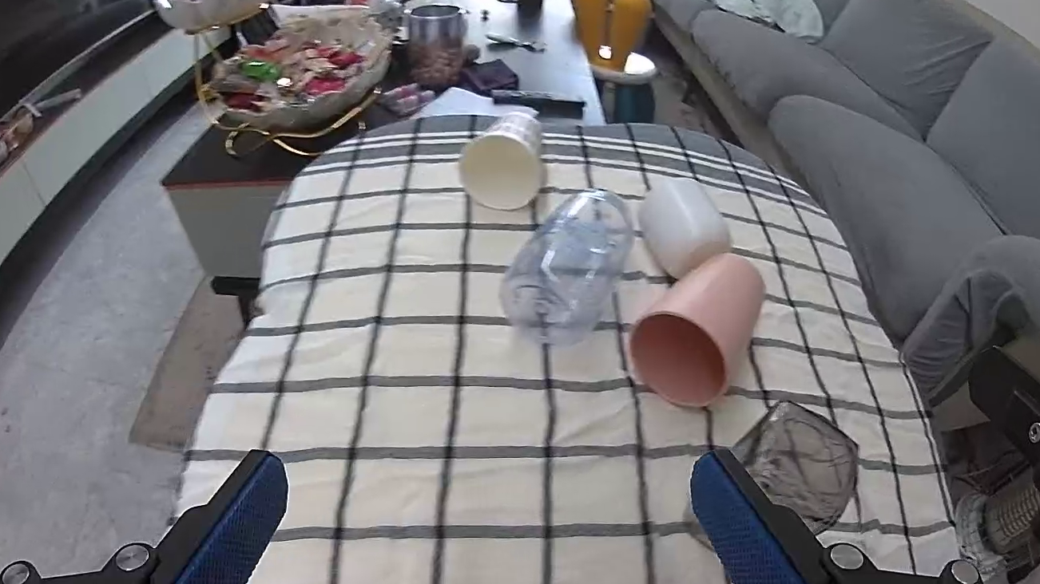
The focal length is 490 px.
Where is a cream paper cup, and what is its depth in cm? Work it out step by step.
Position in the image: (502, 160)
Edges: (458, 164), (542, 159)
Apparent size = √((542 - 458)² + (164 - 159)²) = 84 px
Actual size ≈ 7.3 cm
Depth = focal length · actual size / apparent size = 490 · 7.3 / 84 = 42.6 cm
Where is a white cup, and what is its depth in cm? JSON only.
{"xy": [684, 228], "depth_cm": 35.6}
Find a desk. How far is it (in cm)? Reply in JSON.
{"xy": [415, 491], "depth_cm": 27.2}
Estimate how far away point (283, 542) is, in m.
0.244
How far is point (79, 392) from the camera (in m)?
0.817
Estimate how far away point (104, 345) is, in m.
0.905
